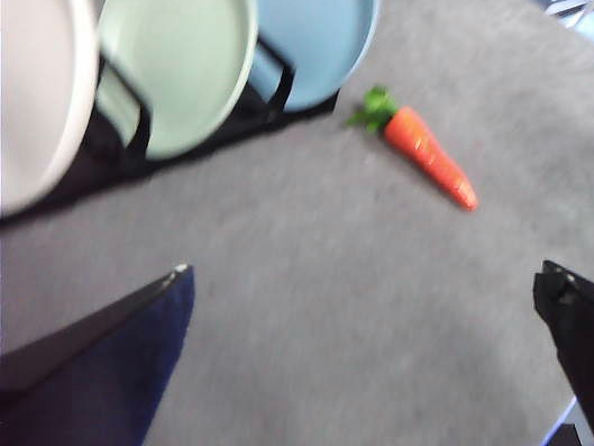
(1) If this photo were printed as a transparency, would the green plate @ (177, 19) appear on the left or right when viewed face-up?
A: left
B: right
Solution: A
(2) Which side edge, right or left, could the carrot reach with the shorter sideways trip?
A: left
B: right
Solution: B
